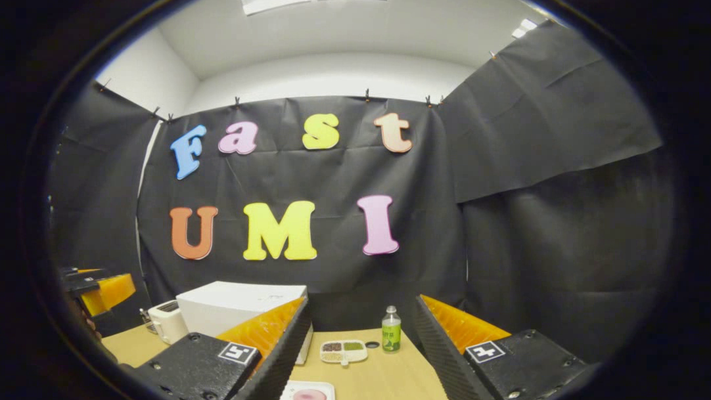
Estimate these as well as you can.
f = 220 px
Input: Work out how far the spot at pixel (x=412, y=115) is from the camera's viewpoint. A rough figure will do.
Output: 1.18 m
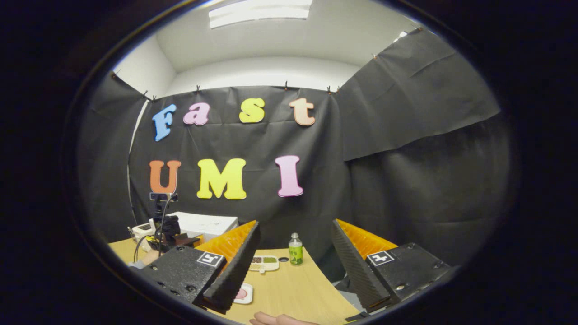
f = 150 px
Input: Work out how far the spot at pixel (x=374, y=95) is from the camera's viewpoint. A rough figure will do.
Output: 0.70 m
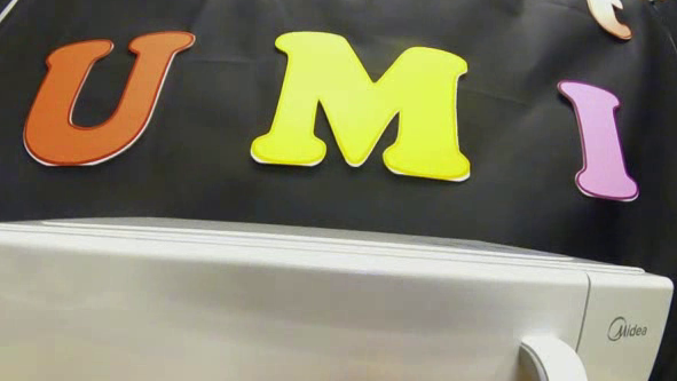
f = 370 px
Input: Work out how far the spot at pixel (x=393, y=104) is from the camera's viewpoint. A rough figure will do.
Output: 0.59 m
